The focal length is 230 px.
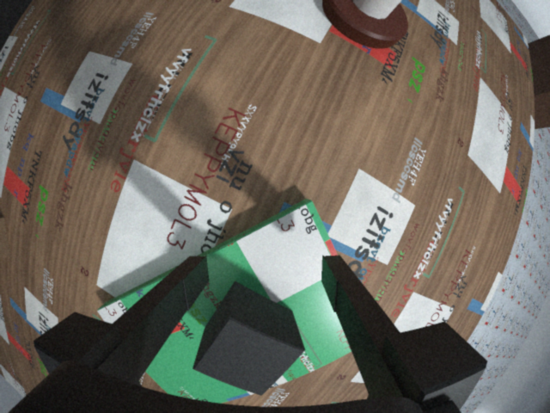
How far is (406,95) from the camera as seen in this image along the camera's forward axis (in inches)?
7.16

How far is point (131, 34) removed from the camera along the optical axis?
0.151 m

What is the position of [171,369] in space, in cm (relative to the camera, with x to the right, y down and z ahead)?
(-9.9, 15.5, 16.8)

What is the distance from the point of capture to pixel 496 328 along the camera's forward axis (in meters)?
1.367

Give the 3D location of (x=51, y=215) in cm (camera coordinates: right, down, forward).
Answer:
(-22.9, 0.9, 15.9)

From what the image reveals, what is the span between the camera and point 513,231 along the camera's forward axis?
218mm

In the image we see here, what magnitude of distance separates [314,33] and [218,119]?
4.67 inches

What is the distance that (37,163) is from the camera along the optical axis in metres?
0.151

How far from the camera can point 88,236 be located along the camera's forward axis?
16.6 cm

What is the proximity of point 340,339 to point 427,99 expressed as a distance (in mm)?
248

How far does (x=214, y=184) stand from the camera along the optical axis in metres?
0.174

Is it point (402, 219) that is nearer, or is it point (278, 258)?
point (278, 258)

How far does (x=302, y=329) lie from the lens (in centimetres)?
17.4

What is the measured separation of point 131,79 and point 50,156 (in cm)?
11.9

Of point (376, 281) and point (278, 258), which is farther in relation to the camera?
point (376, 281)

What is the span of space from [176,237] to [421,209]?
22.3cm
